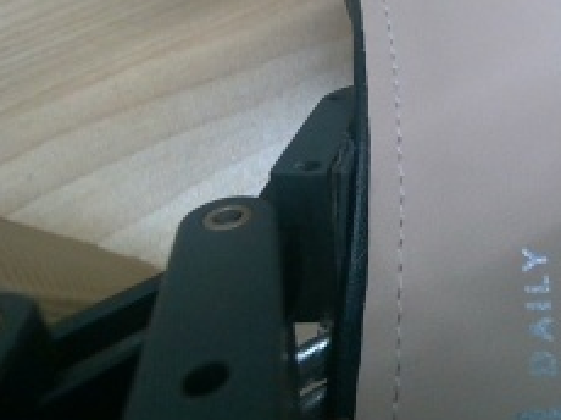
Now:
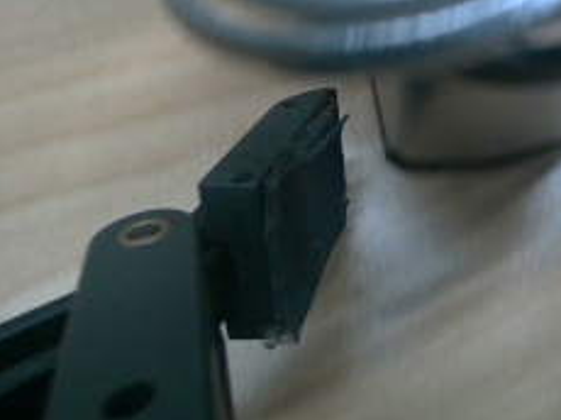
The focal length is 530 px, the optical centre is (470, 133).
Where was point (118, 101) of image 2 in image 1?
[210, 62]
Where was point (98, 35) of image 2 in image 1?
[183, 14]
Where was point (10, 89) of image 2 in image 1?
[133, 59]
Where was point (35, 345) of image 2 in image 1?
on the gripper
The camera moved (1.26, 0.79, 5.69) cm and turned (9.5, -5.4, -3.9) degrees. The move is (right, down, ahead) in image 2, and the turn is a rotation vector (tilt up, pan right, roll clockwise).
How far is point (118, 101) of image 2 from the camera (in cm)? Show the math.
Same point in image 1: (210, 62)
Lens distortion: small
With the camera's turn undone = (210, 62) rotated by (-9.5, 5.4, 3.9) degrees = (274, 136)
Shift in x = 274 - 118 = 156 px
Pixels from centre = 274 - 470 = -196 px
Depth = (focal length * move right - pixels from centre * move ahead) / shift = (530 * 1.26 - (-196) * 5.69) / 156 = (667.8 - (-1115.24)) / 156 = 1783.04 / 156 = 11.4 cm
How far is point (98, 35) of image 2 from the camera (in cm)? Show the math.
Same point in image 1: (183, 14)
Lens distortion: small
With the camera's turn undone = (183, 14) rotated by (-9.5, 5.4, 3.9) degrees = (256, 91)
Shift in x = 256 - 98 = 158 px
Pixels from centre = 256 - 470 = -214 px
Depth = (focal length * move right - pixels from centre * move ahead) / shift = (530 * 1.26 - (-214) * 5.69) / 158 = (667.8 - (-1217.66)) / 158 = 1885.46 / 158 = 11.9 cm
